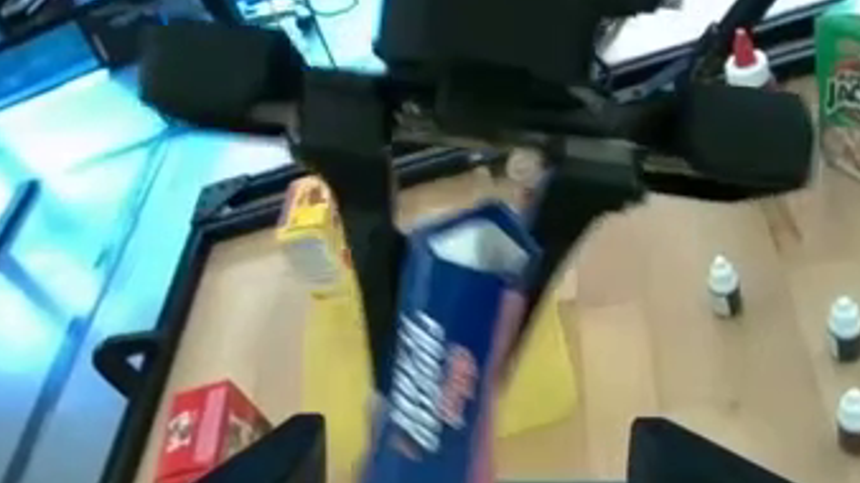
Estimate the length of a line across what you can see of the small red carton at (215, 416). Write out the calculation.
Real size ≈ 6.3 cm
Opposite edges: (161, 453), (246, 396)
Size in pixels = √((246 - 161)² + (453 - 396)²) = 102 px
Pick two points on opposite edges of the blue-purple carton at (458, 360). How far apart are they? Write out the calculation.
Real size ≈ 2.7 cm
Opposite edges: (395, 349), (502, 368)
Size in pixels = √((502 - 395)² + (368 - 349)²) = 109 px
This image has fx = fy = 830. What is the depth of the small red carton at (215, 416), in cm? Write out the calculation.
Depth = focal length × real size / size in pixels = 830 × 6.3 / 102 = 51.3 cm
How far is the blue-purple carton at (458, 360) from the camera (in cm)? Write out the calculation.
Depth = focal length × real size / size in pixels = 830 × 2.7 / 109 = 20.6 cm
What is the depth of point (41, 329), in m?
2.687
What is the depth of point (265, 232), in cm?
85.7
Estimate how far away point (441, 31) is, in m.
0.201
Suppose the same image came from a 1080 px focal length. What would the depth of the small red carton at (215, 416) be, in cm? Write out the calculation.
Depth = focal length × real size / size in pixels = 1080 × 6.3 / 102 = 66.7 cm
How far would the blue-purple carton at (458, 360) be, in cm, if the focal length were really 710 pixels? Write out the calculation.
Depth = focal length × real size / size in pixels = 710 × 2.7 / 109 = 17.6 cm
